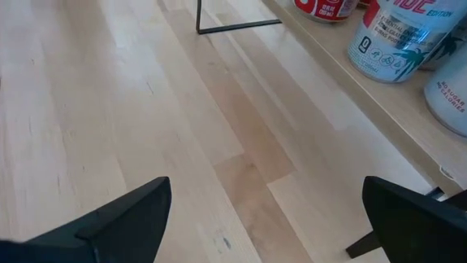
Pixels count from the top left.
The white can at column 405, row 27 is located 0.15m from the end effector's fingertips.
